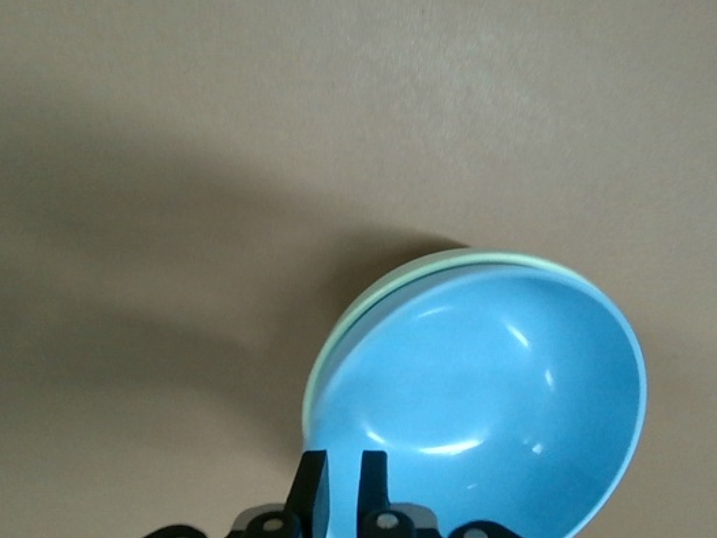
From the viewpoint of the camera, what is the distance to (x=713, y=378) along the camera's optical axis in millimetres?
285

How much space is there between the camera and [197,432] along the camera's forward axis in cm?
25.7

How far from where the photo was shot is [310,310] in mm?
246

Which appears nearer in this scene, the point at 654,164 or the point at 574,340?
the point at 574,340

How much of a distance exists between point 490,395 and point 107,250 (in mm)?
179

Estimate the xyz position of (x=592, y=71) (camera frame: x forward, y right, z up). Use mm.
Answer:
(231, 103, 87)

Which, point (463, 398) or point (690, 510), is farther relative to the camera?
point (690, 510)

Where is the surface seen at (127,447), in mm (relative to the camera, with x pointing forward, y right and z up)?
(254, -110, -85)

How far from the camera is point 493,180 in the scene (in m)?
0.239

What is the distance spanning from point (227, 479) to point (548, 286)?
183 millimetres

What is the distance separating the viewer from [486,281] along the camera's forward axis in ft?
0.700

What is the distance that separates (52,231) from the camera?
0.223 metres

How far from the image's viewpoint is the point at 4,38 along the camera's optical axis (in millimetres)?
202

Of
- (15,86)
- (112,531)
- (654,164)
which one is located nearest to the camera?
(15,86)

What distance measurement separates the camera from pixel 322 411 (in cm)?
17.2

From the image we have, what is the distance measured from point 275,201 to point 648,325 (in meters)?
0.201

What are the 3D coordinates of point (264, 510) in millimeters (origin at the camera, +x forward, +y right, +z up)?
(128, -23, -59)

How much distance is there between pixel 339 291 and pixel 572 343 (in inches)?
4.09

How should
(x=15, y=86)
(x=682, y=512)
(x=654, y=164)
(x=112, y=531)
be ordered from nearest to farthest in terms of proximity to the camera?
1. (x=15, y=86)
2. (x=654, y=164)
3. (x=112, y=531)
4. (x=682, y=512)

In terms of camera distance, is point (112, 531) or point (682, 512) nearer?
point (112, 531)

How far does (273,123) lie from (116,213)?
75 millimetres

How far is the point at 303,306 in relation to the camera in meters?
0.245

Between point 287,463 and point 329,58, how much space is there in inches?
7.59
